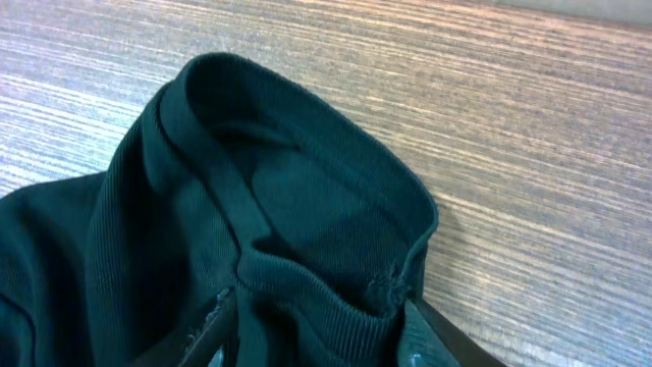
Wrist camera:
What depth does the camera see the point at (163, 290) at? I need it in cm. 12.3
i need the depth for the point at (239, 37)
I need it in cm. 16.9
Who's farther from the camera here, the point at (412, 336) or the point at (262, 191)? point at (262, 191)
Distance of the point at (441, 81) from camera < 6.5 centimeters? No
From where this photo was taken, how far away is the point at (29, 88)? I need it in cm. 17.7
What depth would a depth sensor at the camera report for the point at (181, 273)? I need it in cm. 12.6
